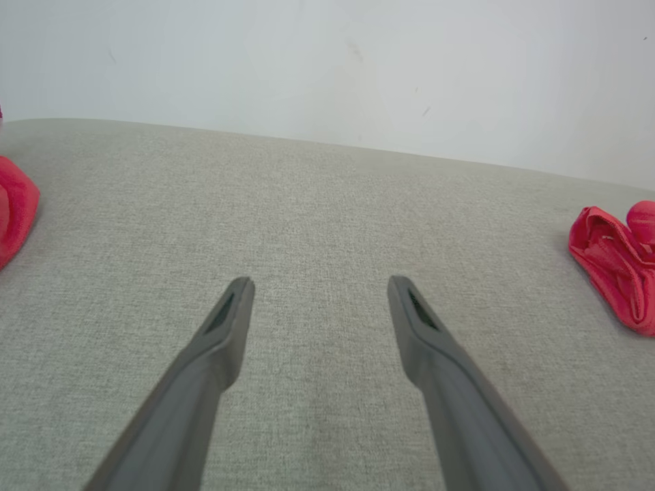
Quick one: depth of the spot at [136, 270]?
19.2 centimetres.
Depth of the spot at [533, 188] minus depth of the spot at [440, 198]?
7.6 centimetres.
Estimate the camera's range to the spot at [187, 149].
32.5 centimetres.
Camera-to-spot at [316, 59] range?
58.2 centimetres.
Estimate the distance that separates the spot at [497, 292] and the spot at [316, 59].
52.3 centimetres.
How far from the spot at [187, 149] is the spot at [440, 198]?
25.0 centimetres.
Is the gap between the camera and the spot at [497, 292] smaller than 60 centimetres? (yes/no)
Yes.
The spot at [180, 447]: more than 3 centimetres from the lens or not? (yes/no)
Yes.
